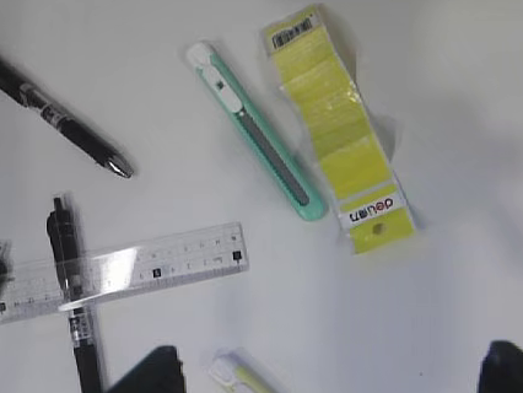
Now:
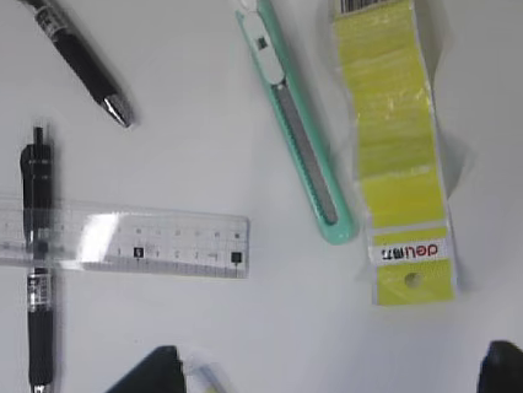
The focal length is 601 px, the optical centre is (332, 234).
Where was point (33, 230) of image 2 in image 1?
[67, 278]
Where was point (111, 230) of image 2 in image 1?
[131, 261]
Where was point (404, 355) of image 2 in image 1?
[388, 293]
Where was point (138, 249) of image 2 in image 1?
[156, 271]
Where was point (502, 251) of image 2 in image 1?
[441, 190]
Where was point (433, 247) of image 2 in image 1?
[389, 200]
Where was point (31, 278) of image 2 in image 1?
[72, 318]
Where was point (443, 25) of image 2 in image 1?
[352, 39]
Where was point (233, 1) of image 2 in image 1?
[192, 62]
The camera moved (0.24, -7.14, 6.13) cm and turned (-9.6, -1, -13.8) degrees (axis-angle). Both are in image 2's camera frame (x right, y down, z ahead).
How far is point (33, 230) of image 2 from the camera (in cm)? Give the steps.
Same point in image 1: (67, 278)
Lens distortion: small
Corrected for the turn = (67, 278) rotated by (9.6, 1, 13.8) degrees = (86, 114)
Disparity in y = 114 − 230 = -116 px
Pixels from centre = 114 − 234 = -120 px
Depth = (focal length × move down − pixels from centre × move ahead) ÷ disparity = (601 × (-7.14) − (-120) × 6.13) ÷ (-116) = (-4291.14 − (-735.6)) ÷ (-116) = -3555.54 ÷ (-116) = 30.7 cm
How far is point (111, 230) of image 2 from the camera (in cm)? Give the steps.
Same point in image 1: (131, 261)
Lens distortion: small
Corrected for the turn = (131, 261) rotated by (9.6, 1, 13.8) degrees = (151, 113)
Disparity in y = 113 − 230 = -117 px
Pixels from centre = 113 − 234 = -121 px
Depth = (focal length × move down − pixels from centre × move ahead) ÷ disparity = (601 × (-7.14) − (-121) × 6.13) ÷ (-117) = (-4291.14 − (-741.73)) ÷ (-117) = -3549.41 ÷ (-117) = 30.3 cm
